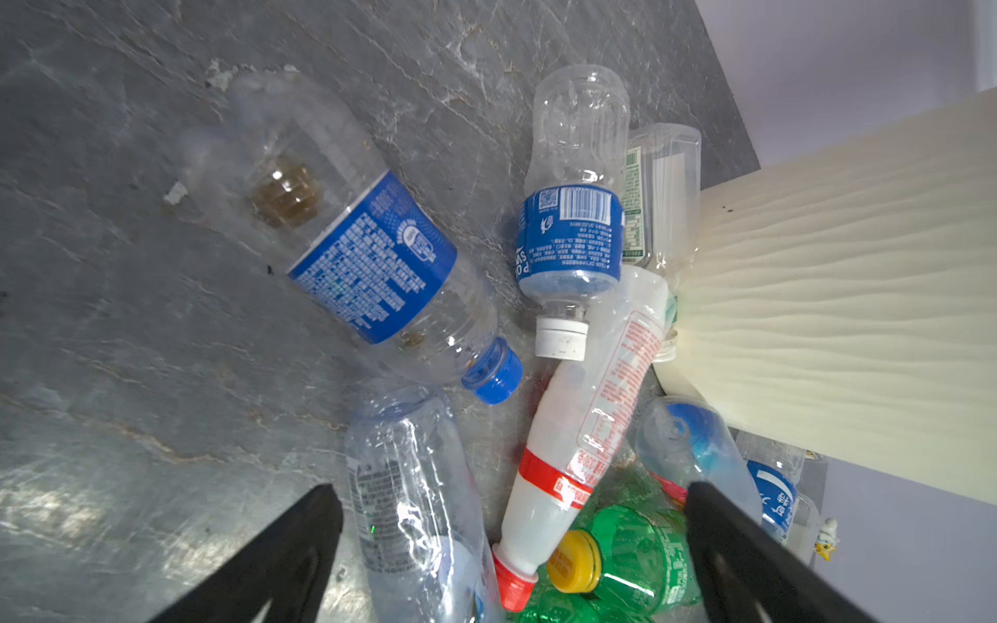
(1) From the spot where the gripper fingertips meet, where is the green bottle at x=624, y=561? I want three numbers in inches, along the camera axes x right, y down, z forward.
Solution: (3.2, 4.2, 5.5)
